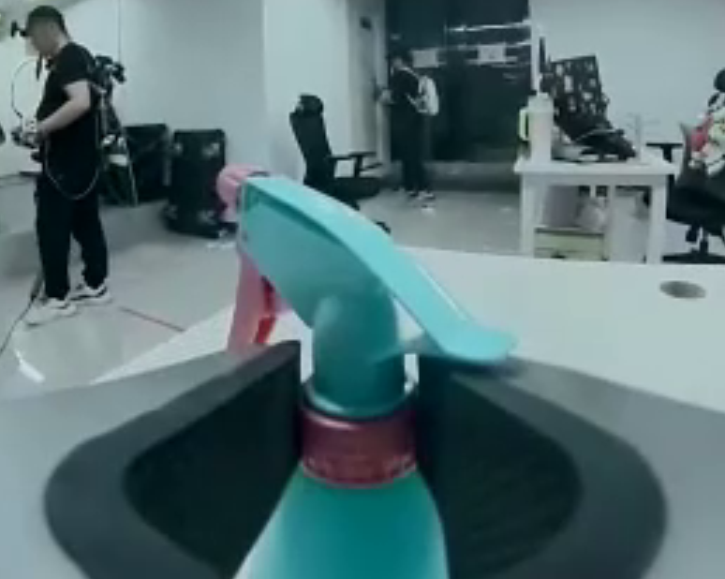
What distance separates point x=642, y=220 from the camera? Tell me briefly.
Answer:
Measured from the camera, point x=642, y=220 is 3.22 metres away.
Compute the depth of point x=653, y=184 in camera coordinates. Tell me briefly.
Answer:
Point x=653, y=184 lies at roughly 1.37 metres from the camera.
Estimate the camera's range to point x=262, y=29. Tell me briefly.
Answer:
In this image, the depth of point x=262, y=29 is roughly 2.79 metres.
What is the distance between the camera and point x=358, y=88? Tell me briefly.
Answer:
Point x=358, y=88 is at a depth of 4.34 metres.
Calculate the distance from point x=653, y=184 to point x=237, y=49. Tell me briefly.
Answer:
The distance of point x=653, y=184 from point x=237, y=49 is about 3.07 metres.
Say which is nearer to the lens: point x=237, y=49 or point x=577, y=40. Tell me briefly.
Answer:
Weighing point x=237, y=49 against point x=577, y=40 for camera distance, the nearer is point x=237, y=49.
